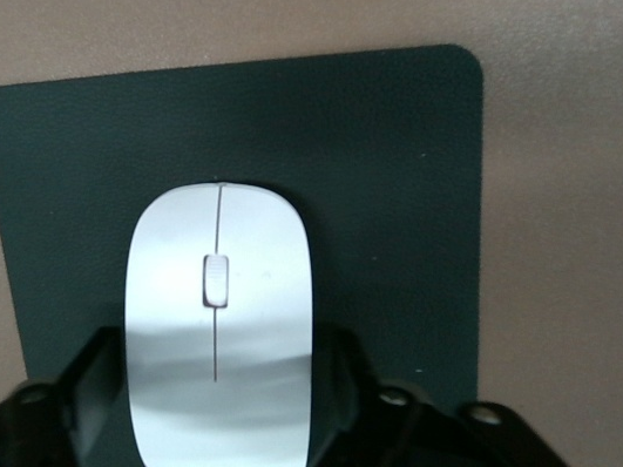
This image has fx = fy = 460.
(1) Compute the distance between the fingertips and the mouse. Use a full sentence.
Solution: The mouse sits 4.2 centimeters from the gripper's fingertips.
